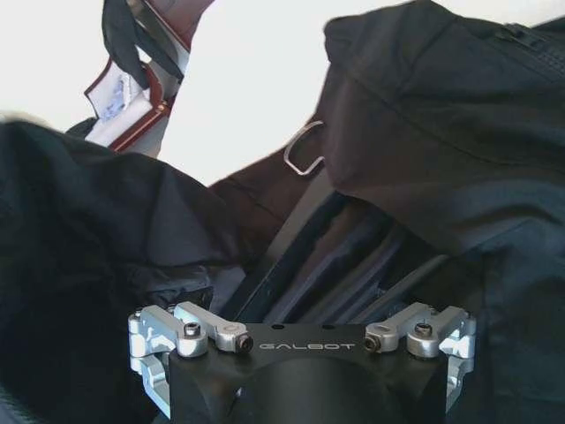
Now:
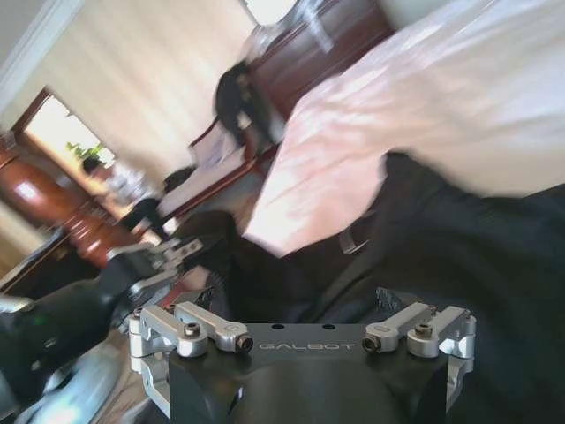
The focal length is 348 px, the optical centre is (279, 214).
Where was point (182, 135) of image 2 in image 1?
[72, 81]
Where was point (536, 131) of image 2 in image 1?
out of view
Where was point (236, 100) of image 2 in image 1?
[129, 29]
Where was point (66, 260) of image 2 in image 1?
out of view
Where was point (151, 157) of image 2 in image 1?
[38, 112]
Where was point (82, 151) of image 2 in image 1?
out of view
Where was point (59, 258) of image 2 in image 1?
out of view
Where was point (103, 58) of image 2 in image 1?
out of view
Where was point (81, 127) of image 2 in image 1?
out of view
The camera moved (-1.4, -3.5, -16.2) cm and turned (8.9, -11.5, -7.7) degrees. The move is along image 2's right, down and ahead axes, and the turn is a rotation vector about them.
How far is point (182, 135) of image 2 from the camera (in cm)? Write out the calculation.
In image 1: (72, 81)
Lens distortion: small
Corrected for the turn = (72, 81) rotated by (-8.9, 11.5, 7.7) degrees = (178, 130)
Shift in y = 130 - 135 = -5 px, too small to triangulate
Estimated depth ~ 395.0 cm
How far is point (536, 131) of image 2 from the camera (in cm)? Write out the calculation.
In image 1: out of view, so can't triangulate
Estimated depth ~ 43.5 cm
